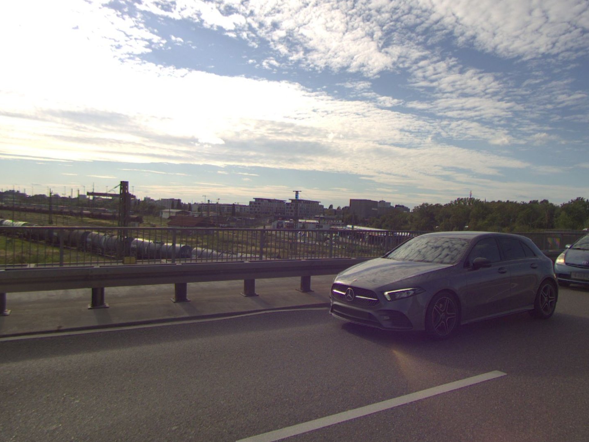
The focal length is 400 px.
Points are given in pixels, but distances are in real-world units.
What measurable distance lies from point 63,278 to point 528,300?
7.35 metres

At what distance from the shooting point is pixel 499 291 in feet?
20.5

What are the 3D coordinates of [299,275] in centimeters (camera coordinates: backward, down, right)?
(-829, 108, 9)

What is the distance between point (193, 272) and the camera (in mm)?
6865

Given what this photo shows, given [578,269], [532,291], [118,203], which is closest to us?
[532,291]

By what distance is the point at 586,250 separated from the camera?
33.1 ft

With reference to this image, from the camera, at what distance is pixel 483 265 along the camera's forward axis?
6.21 meters

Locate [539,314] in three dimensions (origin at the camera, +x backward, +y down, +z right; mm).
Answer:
(-6984, 1530, 4149)

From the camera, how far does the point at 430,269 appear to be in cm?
551

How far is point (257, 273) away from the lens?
7480 millimetres

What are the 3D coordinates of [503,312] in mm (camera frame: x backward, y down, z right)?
(-6946, 1499, 3536)

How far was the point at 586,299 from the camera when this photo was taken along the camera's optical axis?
27.7 feet

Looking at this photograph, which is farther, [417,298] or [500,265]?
[500,265]

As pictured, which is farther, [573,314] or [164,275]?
[573,314]

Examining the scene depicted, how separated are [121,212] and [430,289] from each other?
77.9ft

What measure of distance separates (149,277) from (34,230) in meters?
3.60

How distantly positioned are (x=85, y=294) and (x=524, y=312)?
7.56 meters

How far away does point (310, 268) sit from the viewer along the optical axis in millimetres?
8096

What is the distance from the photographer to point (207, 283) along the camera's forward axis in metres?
8.06

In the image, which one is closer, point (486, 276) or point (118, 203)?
point (486, 276)

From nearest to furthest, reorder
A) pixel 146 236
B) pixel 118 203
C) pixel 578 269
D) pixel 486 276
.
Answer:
pixel 486 276 → pixel 146 236 → pixel 578 269 → pixel 118 203

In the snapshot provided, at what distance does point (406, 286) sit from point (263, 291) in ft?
10.6

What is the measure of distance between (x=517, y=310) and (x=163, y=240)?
7.44m
